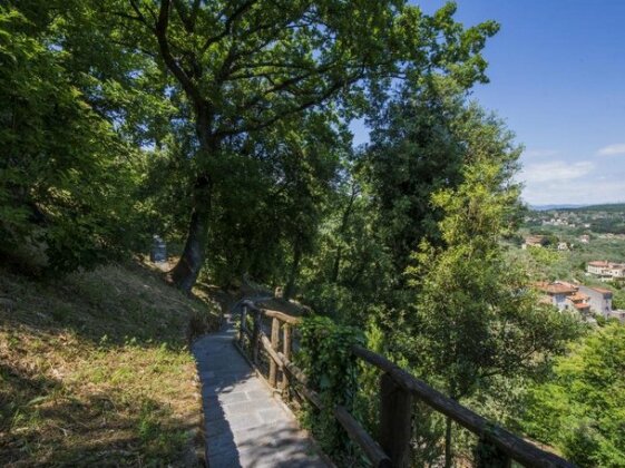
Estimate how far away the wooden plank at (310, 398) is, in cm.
372.6
